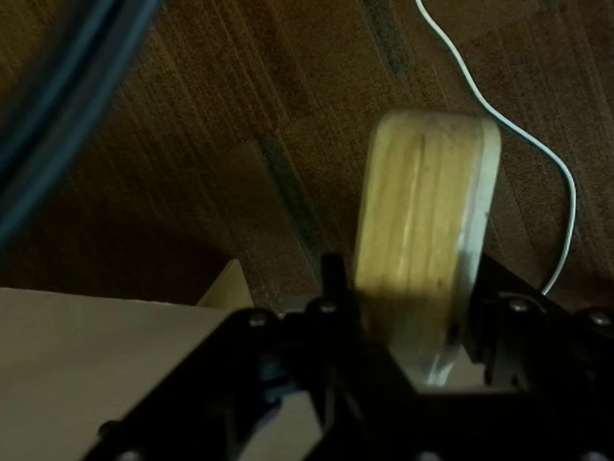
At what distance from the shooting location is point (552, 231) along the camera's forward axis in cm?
103.6

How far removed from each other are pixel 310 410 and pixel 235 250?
2.439 feet

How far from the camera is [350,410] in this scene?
87mm

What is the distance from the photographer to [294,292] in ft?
3.43

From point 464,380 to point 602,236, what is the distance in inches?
34.59

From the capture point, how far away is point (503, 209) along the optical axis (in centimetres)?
101.9

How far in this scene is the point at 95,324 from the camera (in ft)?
1.22

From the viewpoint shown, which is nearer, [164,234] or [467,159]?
[467,159]

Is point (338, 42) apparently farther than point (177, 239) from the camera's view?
No

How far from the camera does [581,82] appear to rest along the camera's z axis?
96.3cm

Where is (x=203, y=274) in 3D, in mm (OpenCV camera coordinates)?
(-228, 98, 1030)

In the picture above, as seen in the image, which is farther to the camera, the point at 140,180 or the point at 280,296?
the point at 280,296

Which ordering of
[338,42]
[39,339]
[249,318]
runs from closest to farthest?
[249,318], [39,339], [338,42]

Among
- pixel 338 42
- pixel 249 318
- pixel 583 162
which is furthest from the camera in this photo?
pixel 583 162

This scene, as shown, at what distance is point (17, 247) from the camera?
1.00 meters

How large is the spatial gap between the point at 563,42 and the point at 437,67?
258mm

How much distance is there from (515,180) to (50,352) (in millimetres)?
944

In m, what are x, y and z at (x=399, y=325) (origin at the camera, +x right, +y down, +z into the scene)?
(0.027, 0.028, 0.137)

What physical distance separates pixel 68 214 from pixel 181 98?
1.129 feet

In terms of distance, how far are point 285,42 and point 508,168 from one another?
0.54 metres

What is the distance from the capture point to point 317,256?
1.03 m

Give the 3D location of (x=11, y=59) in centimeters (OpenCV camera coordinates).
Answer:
(-57.5, -33.3, 91.6)

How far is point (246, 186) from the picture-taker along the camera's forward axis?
99.0cm
